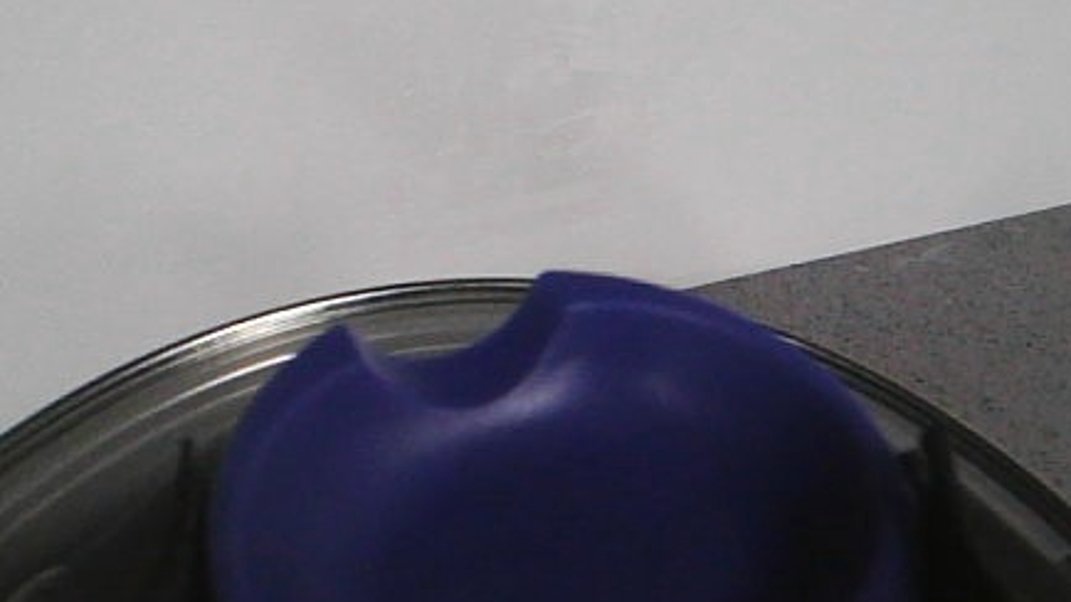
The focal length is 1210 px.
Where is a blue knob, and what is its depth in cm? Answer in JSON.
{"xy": [576, 568], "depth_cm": 11.0}
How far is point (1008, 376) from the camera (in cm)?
42.1
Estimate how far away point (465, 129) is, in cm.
38.5
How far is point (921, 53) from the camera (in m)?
0.443
